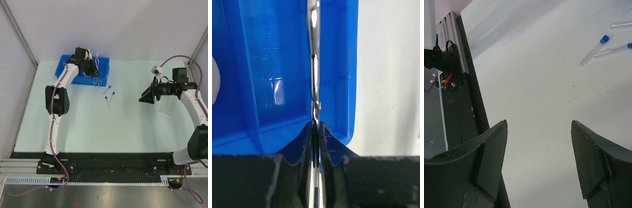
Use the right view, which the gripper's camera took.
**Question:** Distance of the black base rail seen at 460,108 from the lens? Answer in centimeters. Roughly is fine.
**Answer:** 54 centimeters

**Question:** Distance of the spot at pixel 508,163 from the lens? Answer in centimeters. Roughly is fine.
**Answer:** 40 centimeters

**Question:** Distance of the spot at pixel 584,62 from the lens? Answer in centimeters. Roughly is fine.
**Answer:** 38 centimeters

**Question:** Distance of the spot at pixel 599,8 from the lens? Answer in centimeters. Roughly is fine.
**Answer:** 40 centimeters

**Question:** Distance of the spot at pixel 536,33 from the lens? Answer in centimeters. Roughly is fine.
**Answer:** 48 centimeters

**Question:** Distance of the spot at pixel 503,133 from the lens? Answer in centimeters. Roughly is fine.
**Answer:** 14 centimeters

